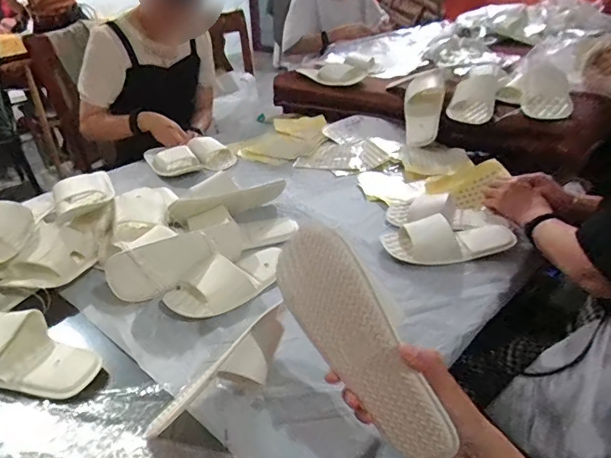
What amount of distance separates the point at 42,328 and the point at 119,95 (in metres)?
0.79

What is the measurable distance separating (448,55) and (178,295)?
48.23 inches

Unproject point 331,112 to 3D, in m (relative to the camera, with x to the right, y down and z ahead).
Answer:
(0.075, -0.337, 1.335)

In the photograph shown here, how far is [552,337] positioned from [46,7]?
2.52 meters

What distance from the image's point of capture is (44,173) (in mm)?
2310

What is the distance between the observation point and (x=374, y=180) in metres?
1.03

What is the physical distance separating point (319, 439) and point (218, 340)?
0.21 metres

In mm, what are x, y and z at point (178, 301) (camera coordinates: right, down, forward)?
(-195, 112, 671)

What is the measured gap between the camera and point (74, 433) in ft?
1.63

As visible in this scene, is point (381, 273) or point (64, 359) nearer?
point (64, 359)

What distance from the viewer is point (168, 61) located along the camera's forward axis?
124.4 cm

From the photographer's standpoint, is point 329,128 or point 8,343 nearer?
point 8,343

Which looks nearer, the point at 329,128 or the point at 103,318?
the point at 103,318

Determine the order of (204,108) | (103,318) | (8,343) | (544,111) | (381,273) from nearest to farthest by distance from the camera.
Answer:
1. (8,343)
2. (103,318)
3. (381,273)
4. (544,111)
5. (204,108)

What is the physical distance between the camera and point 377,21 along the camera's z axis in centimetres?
169.0

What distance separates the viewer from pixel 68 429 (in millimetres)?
501

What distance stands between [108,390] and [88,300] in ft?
0.66

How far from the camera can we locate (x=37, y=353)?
0.59 meters

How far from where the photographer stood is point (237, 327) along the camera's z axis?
64.3 centimetres

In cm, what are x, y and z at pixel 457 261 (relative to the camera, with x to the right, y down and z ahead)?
(25.4, 5.6, 76.0)

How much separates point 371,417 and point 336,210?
0.56 meters

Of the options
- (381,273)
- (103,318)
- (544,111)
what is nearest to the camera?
(103,318)

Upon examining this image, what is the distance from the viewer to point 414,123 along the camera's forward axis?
1139mm
